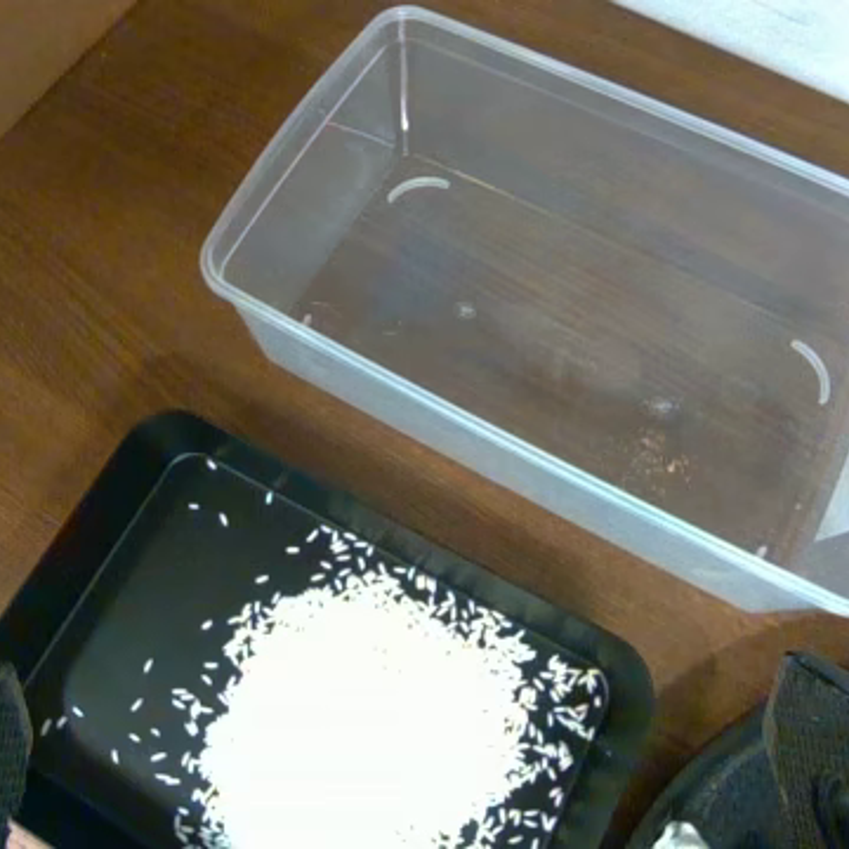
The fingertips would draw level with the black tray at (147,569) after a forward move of 245 mm.
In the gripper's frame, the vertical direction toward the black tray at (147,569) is down.
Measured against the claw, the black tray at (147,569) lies left.
